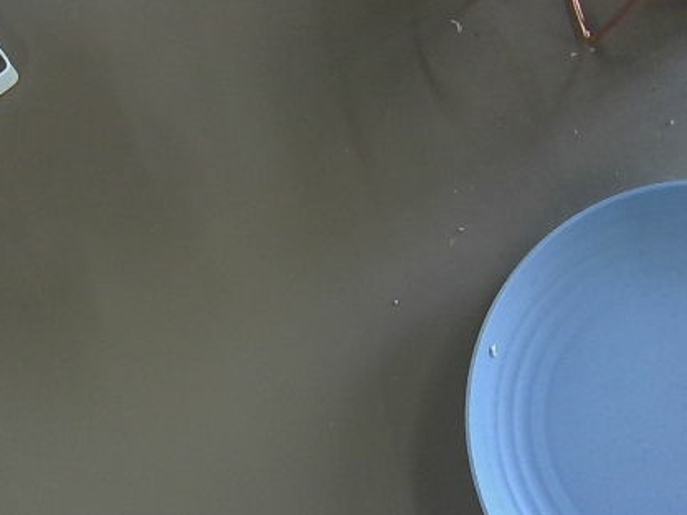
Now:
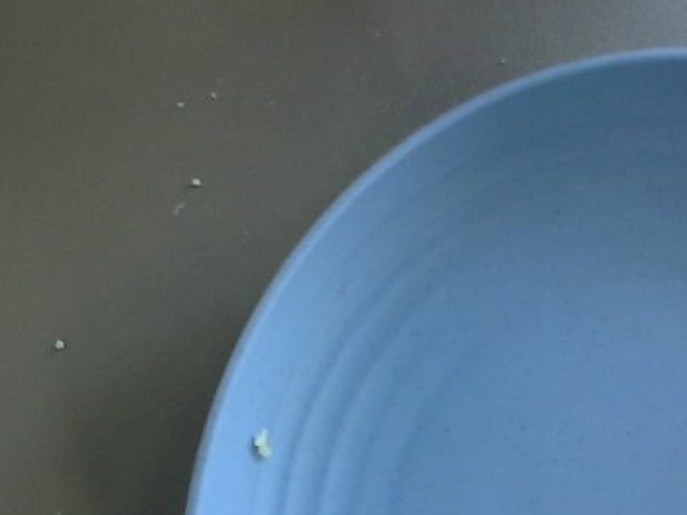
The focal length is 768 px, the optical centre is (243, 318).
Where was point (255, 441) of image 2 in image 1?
[491, 348]
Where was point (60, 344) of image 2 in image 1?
[396, 301]
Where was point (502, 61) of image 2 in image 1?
[616, 174]
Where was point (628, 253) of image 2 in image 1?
[675, 273]
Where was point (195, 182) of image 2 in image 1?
[461, 228]
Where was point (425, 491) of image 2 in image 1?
[566, 380]
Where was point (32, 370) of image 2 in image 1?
[382, 312]
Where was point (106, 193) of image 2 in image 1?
[418, 232]
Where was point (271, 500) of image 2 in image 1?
[496, 376]
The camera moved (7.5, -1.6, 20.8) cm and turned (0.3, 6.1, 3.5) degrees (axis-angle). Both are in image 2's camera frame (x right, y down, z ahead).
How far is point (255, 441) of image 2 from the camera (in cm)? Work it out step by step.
In image 1: (491, 348)
Lens distortion: small
Corrected for the turn = (491, 348) rotated by (-0.3, -6.1, -3.5) degrees = (405, 339)
Disparity in x = 405 − 255 = 150 px
Pixels from centre = 405 − 243 = 162 px
Depth = (focal length × move right − pixels from centre × move ahead) ÷ disparity = (768 × 7.5 − 162 × 20.8) ÷ 150 = (5760 − 3369.6) ÷ 150 = 2390.4 ÷ 150 = 15.9 cm
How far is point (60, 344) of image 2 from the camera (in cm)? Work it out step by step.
In image 1: (396, 301)
Lens distortion: small
Corrected for the turn = (396, 301) rotated by (-0.3, -6.1, -3.5) degrees = (311, 299)
Disparity in x = 311 − 60 = 251 px
Pixels from centre = 311 − 243 = 68 px
Depth = (focal length × move right − pixels from centre × move ahead) ÷ disparity = (768 × 7.5 − 68 × 20.8) ÷ 251 = (5760 − 1414.4) ÷ 251 = 4345.6 ÷ 251 = 17.3 cm
